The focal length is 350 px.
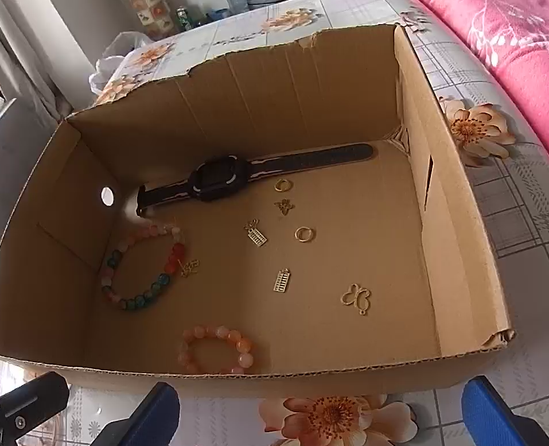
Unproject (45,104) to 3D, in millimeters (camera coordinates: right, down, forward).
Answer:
(-1240, -693, 1546)

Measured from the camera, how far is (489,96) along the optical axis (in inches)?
11.10

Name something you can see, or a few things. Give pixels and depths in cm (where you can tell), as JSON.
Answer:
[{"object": "black watch", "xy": [222, 179], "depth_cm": 30.6}, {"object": "open cardboard box", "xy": [460, 229], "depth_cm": 12.9}, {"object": "multicoloured bead bracelet", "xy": [144, 267]}, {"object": "small orange bead bracelet", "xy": [219, 350]}]

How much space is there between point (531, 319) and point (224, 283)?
0.217 m

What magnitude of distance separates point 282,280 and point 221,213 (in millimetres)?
89

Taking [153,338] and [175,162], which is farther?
[175,162]

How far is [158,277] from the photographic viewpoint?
11.15 inches

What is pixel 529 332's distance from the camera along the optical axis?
0.546ft

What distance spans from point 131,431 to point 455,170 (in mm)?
146

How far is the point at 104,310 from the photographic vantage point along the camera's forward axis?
0.283 meters

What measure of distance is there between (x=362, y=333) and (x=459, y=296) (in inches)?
3.54

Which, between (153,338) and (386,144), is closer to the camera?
(153,338)

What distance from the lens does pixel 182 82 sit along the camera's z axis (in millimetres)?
264

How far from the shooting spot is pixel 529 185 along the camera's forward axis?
0.712 feet

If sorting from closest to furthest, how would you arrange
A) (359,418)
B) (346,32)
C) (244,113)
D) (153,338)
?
(359,418) < (346,32) < (153,338) < (244,113)

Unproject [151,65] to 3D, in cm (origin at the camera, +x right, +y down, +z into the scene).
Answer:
(-23.0, -29.8, 58.1)

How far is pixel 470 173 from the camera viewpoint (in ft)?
0.811

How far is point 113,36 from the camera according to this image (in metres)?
1.657
